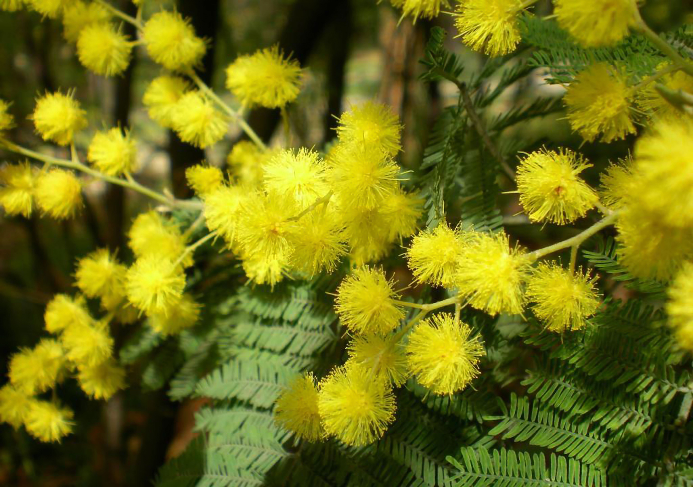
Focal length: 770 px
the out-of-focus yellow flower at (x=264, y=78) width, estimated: 1.1 cm
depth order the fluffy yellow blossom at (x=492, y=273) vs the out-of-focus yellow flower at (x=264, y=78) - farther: The out-of-focus yellow flower
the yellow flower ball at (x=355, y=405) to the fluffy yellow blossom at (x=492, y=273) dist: 2.1 cm
